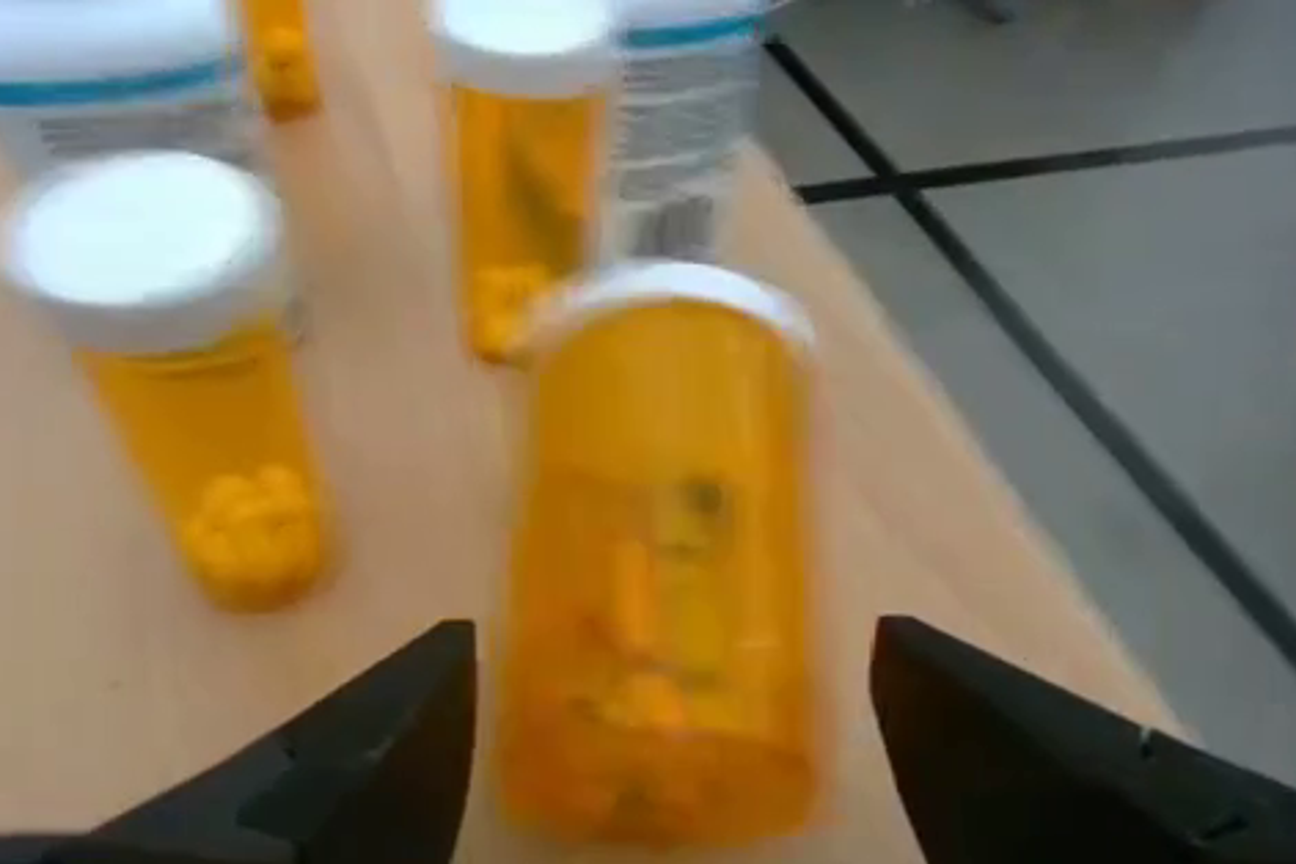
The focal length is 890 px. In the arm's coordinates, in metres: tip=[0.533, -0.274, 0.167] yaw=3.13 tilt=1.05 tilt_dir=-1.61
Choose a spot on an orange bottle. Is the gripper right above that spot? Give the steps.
Orange bottle: pixel (656, 537)
Going straight down, the gripper lands at: (673, 649)
Error right in the image ≈ -0.004 m
Error up in the image ≈ 0.008 m
Image right, in the arm's axes = (cos(yaw), sin(yaw)) = (cos(3.13), sin(3.13)) = (-1.000, 0.012)
Image up, in the arm's axes = (-sin(yaw), cos(yaw)) = (-0.012, -1.000)
Move = error right × image right + error up × image up = -0.004 × (-1.000, 0.012) + 0.008 × (-0.012, -1.000) = (0.004, -0.008) m
Goal = tip + move = (0.533, -0.274) + (0.004, -0.008) = (0.537, -0.282) m
Length of the move = √(0.004² + (-0.008)²) = 0.009 m
Lined up (within 0.02 m)? 0.009 < 0.02, so yes
